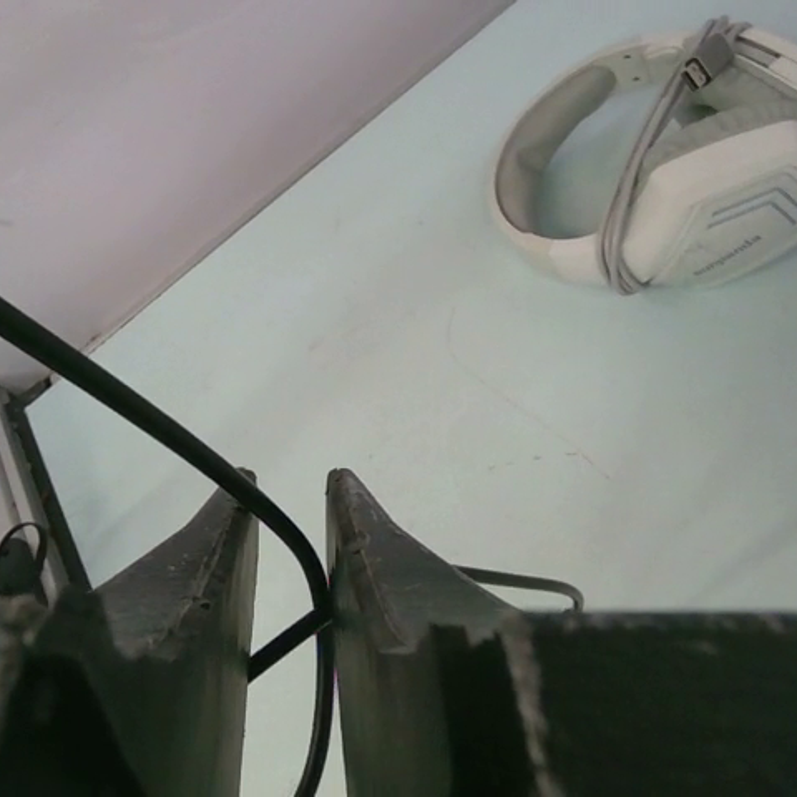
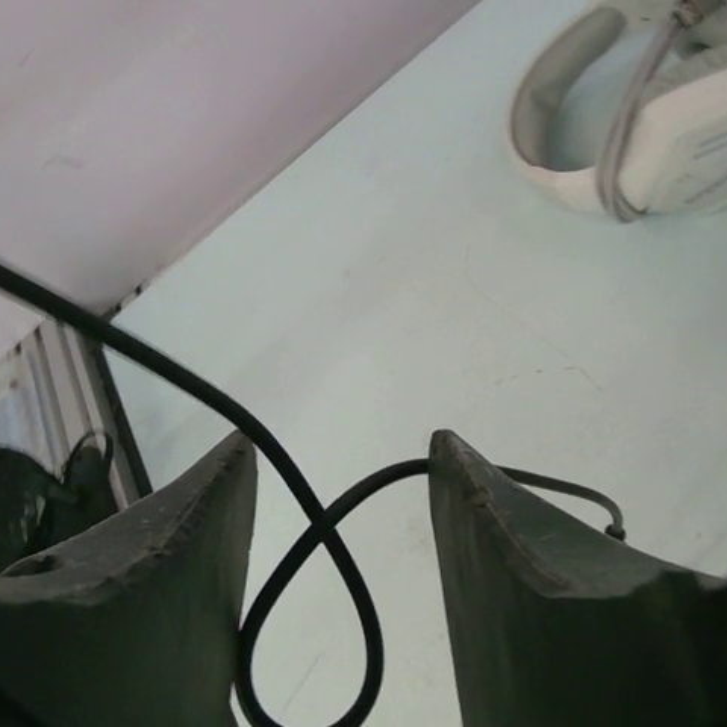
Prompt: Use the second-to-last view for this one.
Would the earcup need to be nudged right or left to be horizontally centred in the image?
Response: Left.

